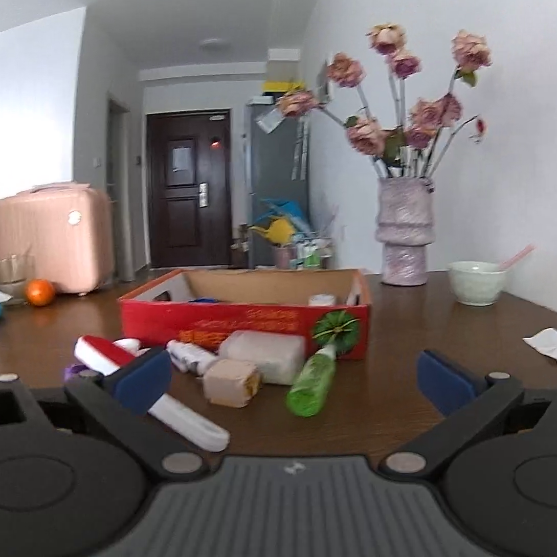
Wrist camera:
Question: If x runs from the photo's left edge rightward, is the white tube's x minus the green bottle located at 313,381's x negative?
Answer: yes

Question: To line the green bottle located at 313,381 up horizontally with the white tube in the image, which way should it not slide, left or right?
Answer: right

